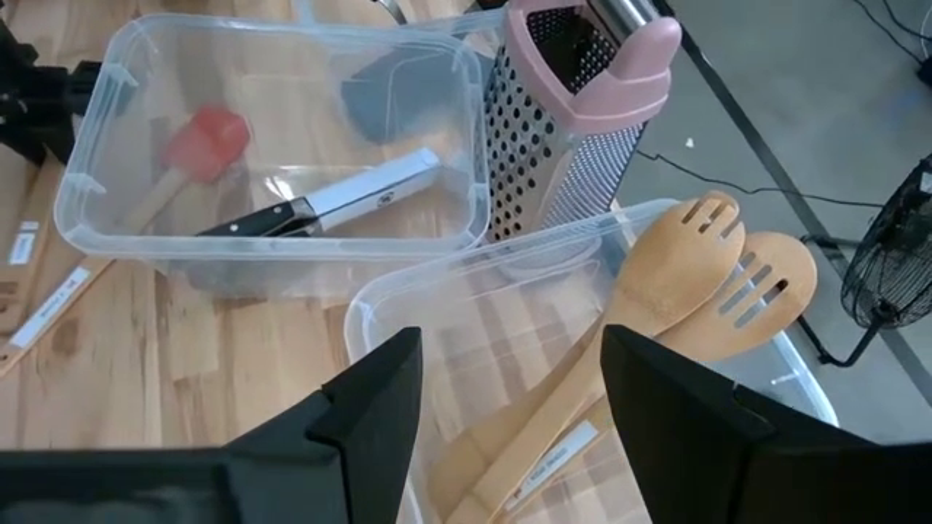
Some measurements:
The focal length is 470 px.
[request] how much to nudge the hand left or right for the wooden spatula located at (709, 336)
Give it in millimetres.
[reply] 141 mm right, approximately.
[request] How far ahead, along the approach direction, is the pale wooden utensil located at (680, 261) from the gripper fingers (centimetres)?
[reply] The pale wooden utensil located at (680, 261) is 18.9 cm ahead.
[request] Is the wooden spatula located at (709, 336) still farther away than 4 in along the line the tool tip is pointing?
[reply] Yes
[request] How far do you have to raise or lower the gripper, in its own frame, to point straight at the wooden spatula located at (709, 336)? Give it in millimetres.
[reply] The up/down move of the end effector in its own frame that lines it up with the wooden spatula located at (709, 336) is 95 mm down.
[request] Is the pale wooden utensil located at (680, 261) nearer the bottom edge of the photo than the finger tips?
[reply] No.
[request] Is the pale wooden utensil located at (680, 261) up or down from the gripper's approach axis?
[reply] To aim directly at the pale wooden utensil located at (680, 261), the end effector must shift, in its own frame, down.
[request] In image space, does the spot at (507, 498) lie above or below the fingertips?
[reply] In the shot, the spot at (507, 498) is below the fingertips.
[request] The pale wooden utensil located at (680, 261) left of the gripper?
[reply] No
